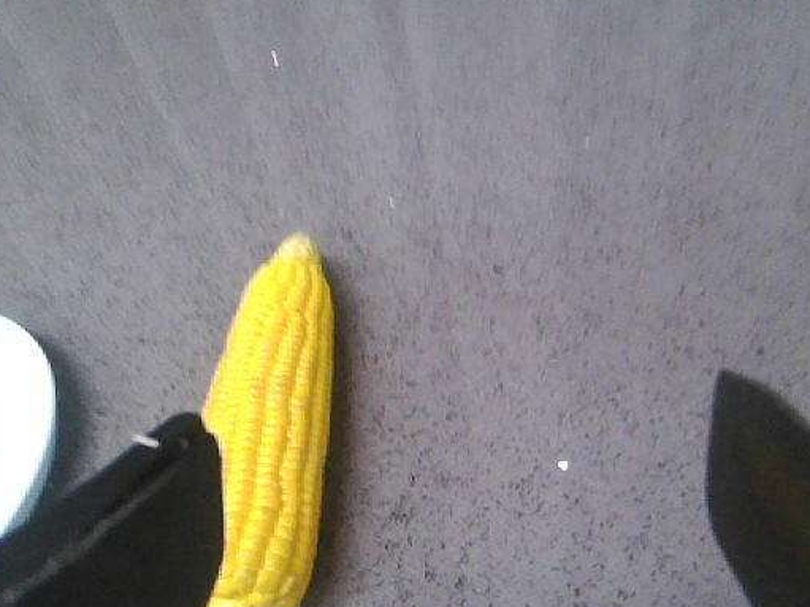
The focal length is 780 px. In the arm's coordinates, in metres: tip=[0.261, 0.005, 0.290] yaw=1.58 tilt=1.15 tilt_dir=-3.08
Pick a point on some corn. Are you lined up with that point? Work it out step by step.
Corn: at (267, 403)
Going straight down, the gripper lands: below the picture
Offset right in the picture: about -0.092 m
Offset up in the picture: about 0.107 m
Picture right, in the arm's axes = (cos(yaw), sin(yaw)) = (cos(1.58), sin(1.58)) = (-0.009, 1.000)
Picture up, in the arm's axes = (-sin(yaw), cos(yaw)) = (-1.000, -0.009)
Move = offset right * picture right + offset up * picture up = -0.092 * (-0.009, 1.000) + 0.107 * (-1.000, -0.009) = (-0.106, -0.093) m
Target = tip + move = (0.261, 0.005) + (-0.106, -0.093) = (0.155, -0.088) m
Distance to move = sqrt((-0.106)^2 + (-0.093)^2) = 0.141 m
Lined up (within 0.02 m)? 0.141 >= 0.02, so no
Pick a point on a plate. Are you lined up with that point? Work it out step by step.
Plate: at (3, 382)
Going straight down, the gripper lands: below the picture
Offset right in the picture: about -0.235 m
Offset up in the picture: about 0.154 m
Picture right, in the arm's axes = (cos(yaw), sin(yaw)) = (cos(1.58), sin(1.58)) = (-0.009, 1.000)
Picture up, in the arm's axes = (-sin(yaw), cos(yaw)) = (-1.000, -0.009)
Move = offset right * picture right + offset up * picture up = -0.235 * (-0.009, 1.000) + 0.154 * (-1.000, -0.009) = (-0.152, -0.236) m
Target = tip + move = (0.261, 0.005) + (-0.152, -0.236) = (0.109, -0.231) m
Distance to move = sqrt((-0.152)^2 + (-0.236)^2) = 0.281 m
Lined up (within 0.02 m)? 0.281 >= 0.02, so no
